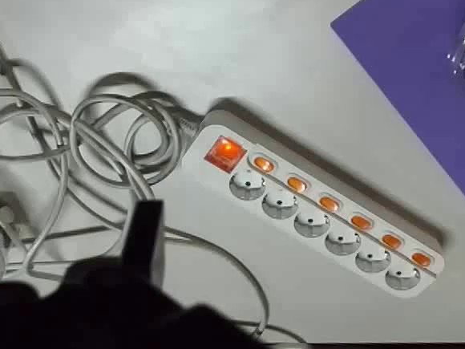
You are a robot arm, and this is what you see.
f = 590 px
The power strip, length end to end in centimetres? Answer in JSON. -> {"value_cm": 31.5}
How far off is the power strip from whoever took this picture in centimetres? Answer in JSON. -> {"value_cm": 63.2}
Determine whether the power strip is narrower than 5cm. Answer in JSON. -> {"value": false}
